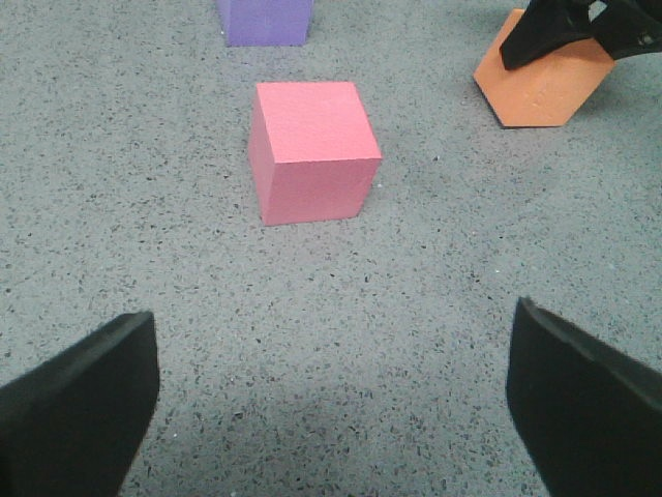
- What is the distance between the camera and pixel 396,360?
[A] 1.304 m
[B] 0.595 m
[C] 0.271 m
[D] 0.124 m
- [C]
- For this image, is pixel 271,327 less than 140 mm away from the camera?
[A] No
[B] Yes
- [A]
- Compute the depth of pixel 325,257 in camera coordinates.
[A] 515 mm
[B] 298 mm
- [B]
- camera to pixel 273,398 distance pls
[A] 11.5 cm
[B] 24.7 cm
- [B]
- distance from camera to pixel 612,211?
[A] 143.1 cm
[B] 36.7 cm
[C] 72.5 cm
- [B]
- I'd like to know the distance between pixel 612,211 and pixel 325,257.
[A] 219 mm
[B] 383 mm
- [A]
